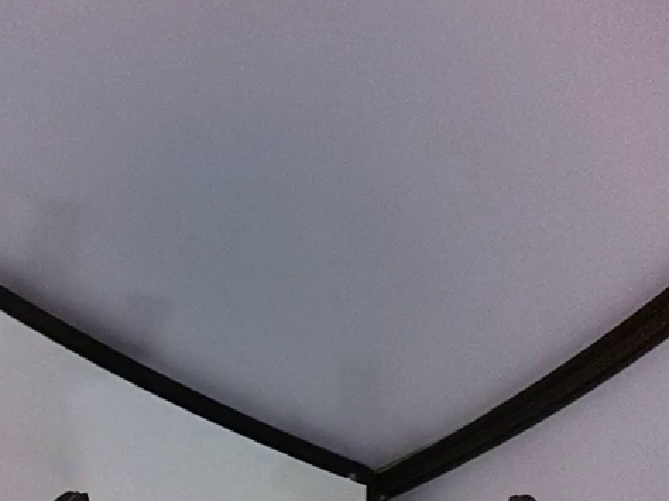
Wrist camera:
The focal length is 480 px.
> Camera distance of the wall near (311, 155) (cm)? Digits only.
33.2
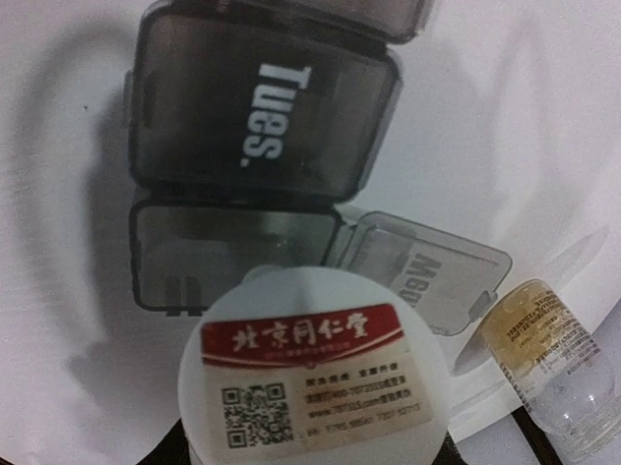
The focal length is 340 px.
> Camera distance of the containers near (262, 114) (cm)? Digits only.
4.4
